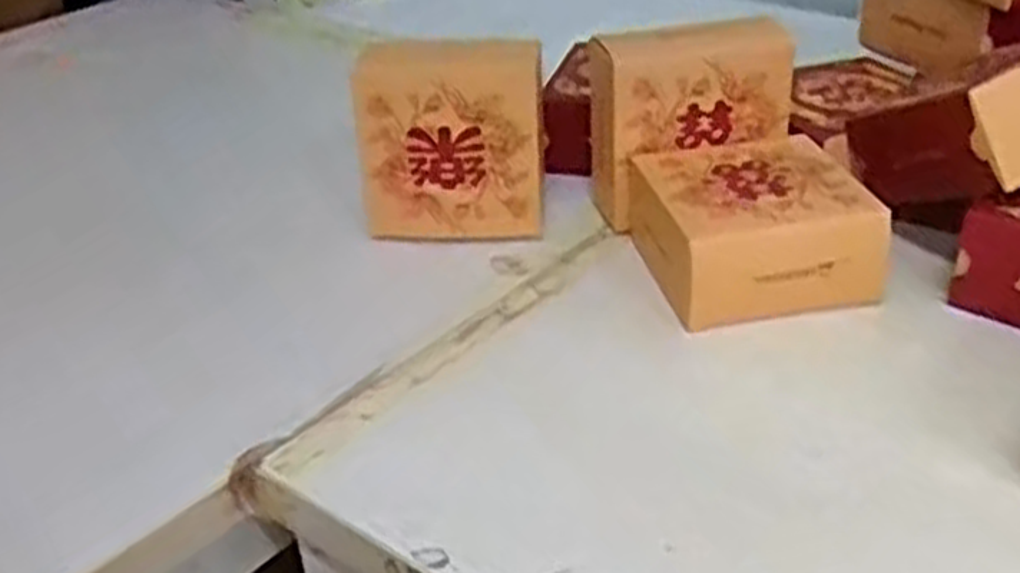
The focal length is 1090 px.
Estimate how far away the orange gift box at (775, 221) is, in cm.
56.8
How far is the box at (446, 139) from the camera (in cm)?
61.5
